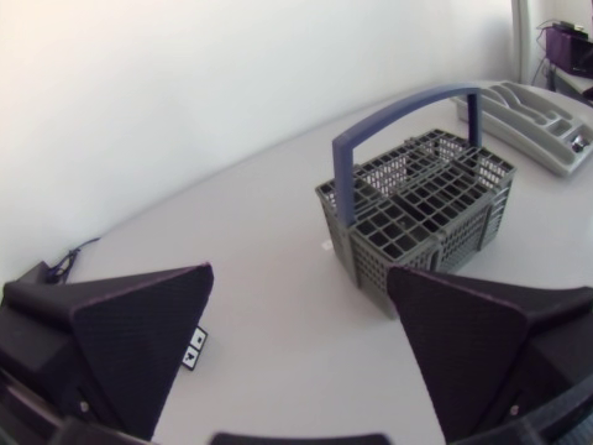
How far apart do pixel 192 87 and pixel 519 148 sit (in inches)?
28.90

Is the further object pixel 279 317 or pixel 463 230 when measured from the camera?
pixel 279 317

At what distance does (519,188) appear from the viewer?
380 mm

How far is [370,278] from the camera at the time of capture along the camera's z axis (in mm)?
293

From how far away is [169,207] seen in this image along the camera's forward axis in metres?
0.630

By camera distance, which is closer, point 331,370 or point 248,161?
point 331,370

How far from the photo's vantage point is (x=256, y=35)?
53.8 cm

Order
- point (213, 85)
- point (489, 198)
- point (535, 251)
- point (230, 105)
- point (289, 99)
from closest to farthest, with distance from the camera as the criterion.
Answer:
point (489, 198), point (535, 251), point (213, 85), point (230, 105), point (289, 99)

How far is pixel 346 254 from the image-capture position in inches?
12.33

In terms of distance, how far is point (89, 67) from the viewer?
413mm

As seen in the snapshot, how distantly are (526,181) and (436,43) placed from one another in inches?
25.20

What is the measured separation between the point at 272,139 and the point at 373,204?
489 millimetres

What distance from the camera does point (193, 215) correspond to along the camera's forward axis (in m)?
0.572

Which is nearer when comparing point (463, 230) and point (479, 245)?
point (463, 230)

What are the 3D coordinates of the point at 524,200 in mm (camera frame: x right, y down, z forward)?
(384, -28, 357)

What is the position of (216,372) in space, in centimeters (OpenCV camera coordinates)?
(-10.0, 19.2, 31.0)

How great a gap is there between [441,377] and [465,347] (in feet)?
0.057

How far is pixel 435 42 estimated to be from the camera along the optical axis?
0.725 meters

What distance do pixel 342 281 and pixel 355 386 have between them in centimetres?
14.4

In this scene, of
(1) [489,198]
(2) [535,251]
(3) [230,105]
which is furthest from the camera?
(3) [230,105]

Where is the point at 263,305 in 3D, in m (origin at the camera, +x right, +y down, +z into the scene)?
(-0.045, 0.114, 0.370)

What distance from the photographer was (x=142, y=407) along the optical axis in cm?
5.7

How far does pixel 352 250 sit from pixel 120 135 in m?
0.574
